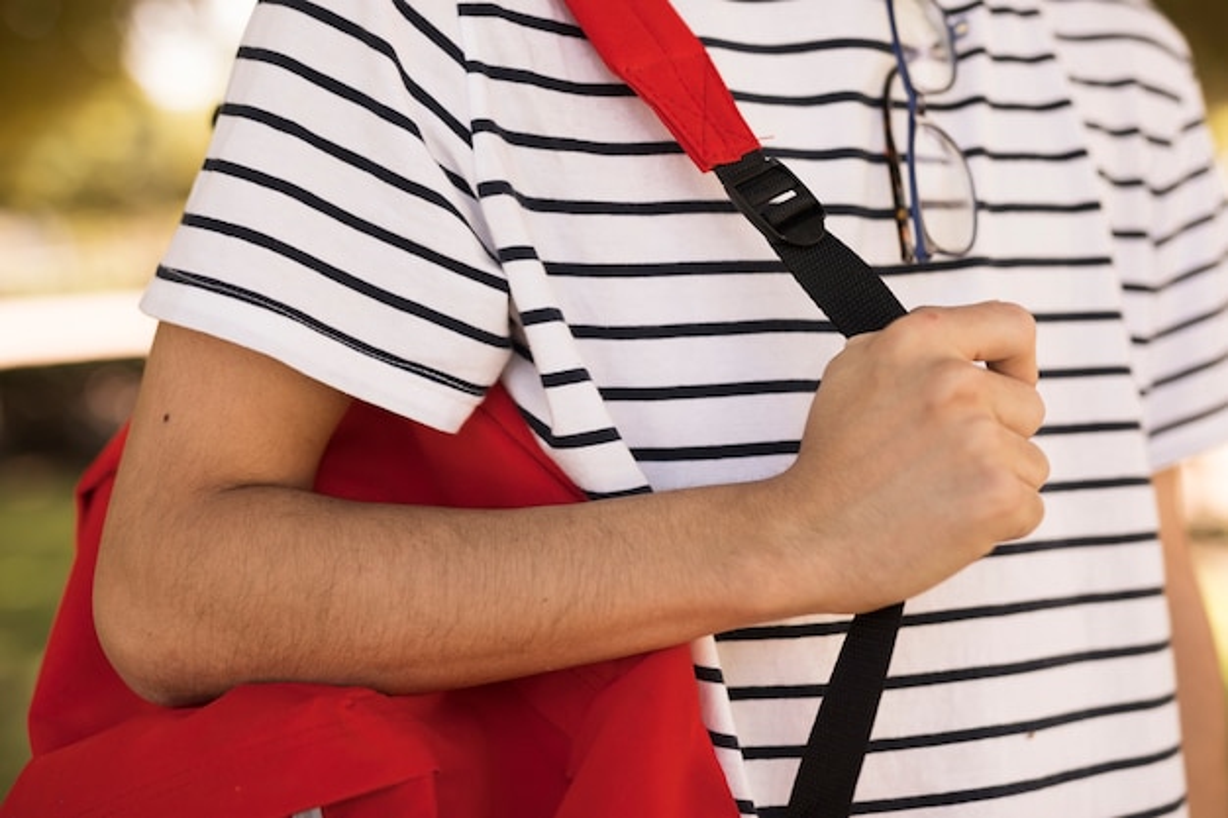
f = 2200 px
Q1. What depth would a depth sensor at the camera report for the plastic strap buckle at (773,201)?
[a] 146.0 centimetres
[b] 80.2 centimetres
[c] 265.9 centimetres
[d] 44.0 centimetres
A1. b

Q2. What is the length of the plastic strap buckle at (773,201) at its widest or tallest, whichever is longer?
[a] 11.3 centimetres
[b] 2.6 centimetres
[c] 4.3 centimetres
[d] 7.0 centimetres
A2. c

